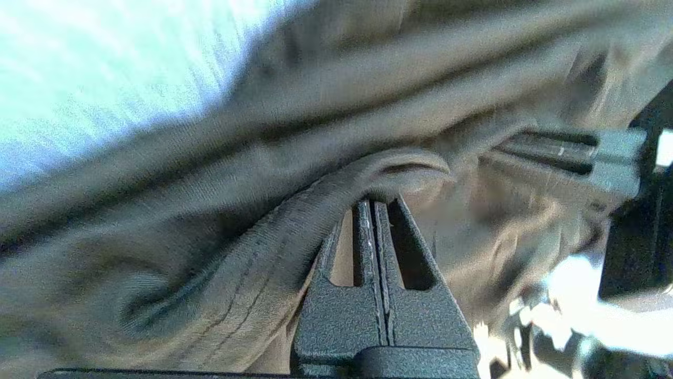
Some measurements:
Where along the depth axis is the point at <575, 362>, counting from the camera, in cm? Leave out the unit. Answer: 48.8
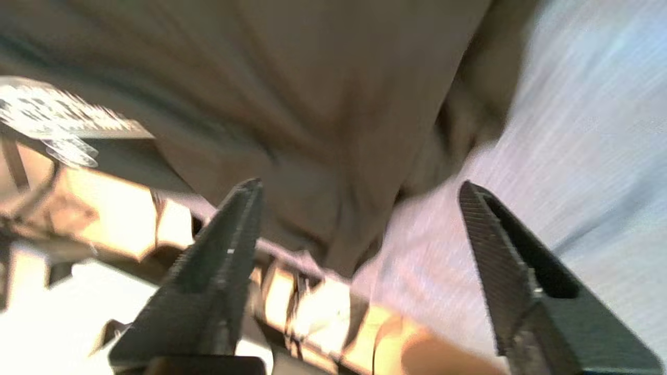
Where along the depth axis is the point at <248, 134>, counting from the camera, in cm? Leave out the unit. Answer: 19.7
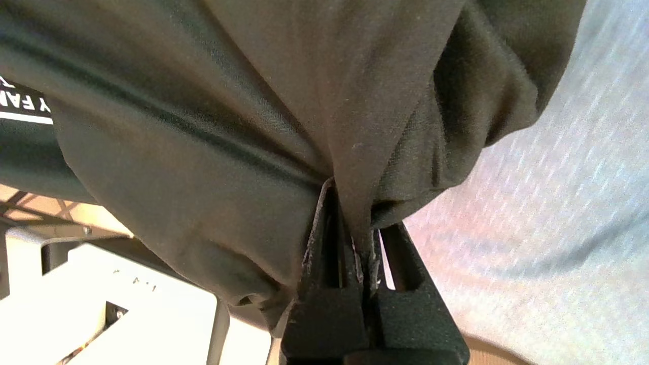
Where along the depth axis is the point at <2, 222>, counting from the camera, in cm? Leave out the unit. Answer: 41.0
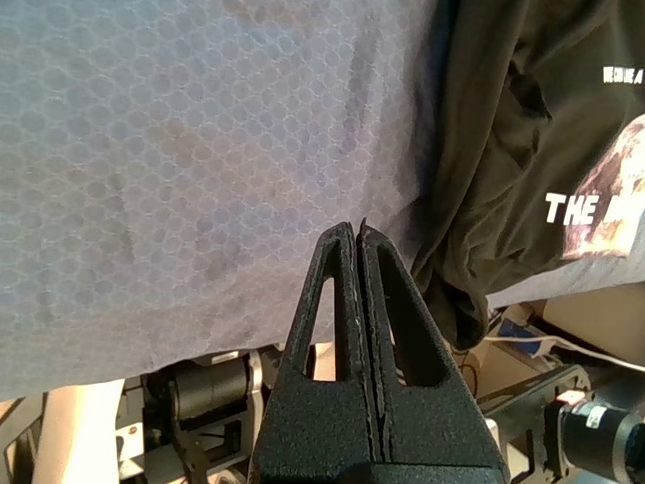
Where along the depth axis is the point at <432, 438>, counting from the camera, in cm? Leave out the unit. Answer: 7.4
